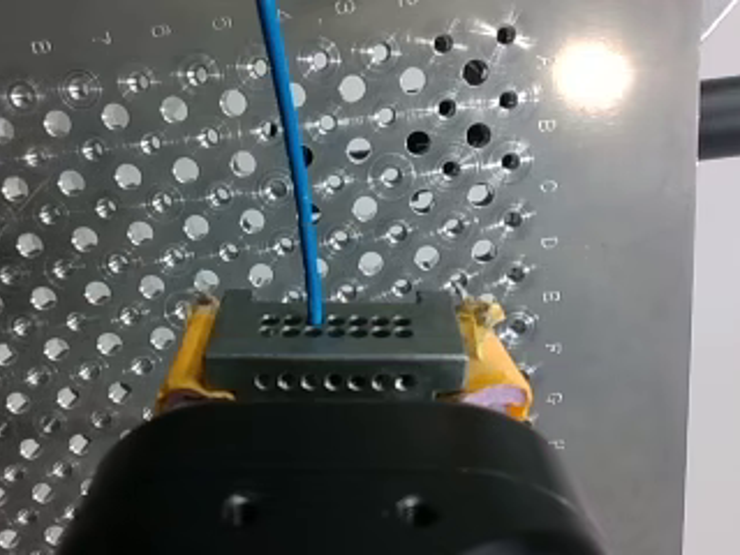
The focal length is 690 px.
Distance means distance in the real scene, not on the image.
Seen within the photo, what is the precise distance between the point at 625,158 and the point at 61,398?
230 millimetres

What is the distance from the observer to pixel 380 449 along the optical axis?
80mm

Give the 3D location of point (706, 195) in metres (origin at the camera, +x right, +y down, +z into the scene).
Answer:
(0.133, -0.032, 0.284)

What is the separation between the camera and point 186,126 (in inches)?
9.34

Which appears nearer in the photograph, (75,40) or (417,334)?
(417,334)

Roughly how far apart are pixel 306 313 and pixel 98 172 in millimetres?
153

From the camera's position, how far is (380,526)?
7.0 centimetres

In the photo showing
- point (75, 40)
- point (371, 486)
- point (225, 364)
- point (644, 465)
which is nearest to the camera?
point (371, 486)

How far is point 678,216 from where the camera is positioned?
0.872 feet

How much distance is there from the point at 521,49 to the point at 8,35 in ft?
0.562

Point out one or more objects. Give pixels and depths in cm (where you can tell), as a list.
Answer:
- blue cable [292,151]
- grey connector [331,324]: 11.8 cm

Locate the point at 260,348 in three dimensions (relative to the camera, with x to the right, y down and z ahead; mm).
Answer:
(-18, 11, 111)

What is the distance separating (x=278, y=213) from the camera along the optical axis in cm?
25.0

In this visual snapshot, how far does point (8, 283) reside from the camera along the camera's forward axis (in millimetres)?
251

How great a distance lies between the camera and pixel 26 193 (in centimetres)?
24.2

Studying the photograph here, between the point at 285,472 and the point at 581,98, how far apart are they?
0.213 m

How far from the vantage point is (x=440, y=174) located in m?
0.253
